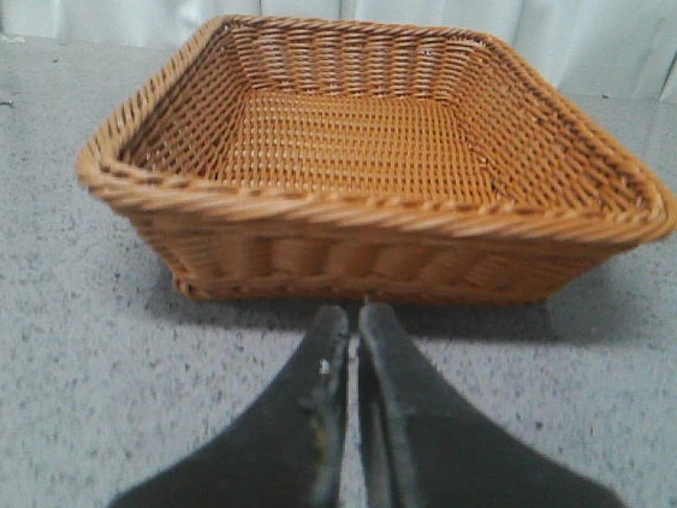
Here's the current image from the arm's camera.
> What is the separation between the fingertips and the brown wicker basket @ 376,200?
10.7 centimeters
